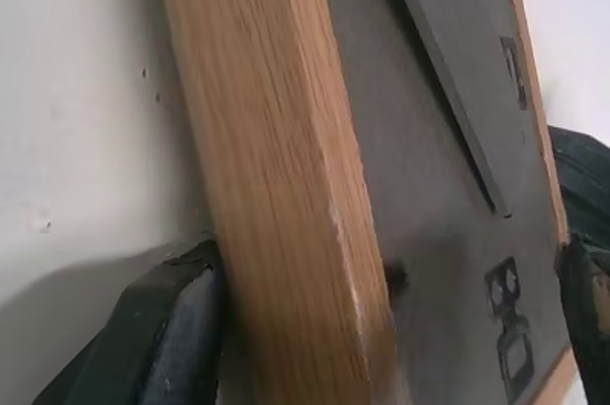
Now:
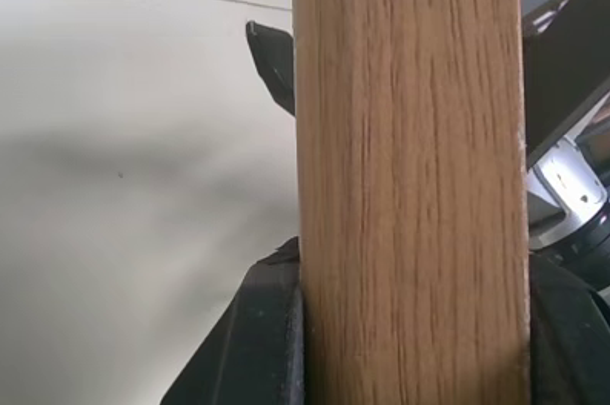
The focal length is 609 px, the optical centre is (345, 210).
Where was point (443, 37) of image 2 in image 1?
moved
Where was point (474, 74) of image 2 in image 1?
moved
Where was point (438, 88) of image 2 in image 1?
moved
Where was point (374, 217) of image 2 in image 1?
moved
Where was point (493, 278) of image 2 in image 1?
moved
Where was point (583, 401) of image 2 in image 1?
on the gripper
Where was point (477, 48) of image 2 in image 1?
moved
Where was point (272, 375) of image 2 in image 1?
on the gripper
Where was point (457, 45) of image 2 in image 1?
moved
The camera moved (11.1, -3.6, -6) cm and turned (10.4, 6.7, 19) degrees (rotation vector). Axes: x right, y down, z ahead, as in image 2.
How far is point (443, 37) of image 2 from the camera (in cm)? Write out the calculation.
In image 1: it moved, so can't triangulate
Estimated depth ≈ 7.6 cm
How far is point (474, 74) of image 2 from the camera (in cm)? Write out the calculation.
In image 1: it moved, so can't triangulate
Estimated depth ≈ 7.6 cm
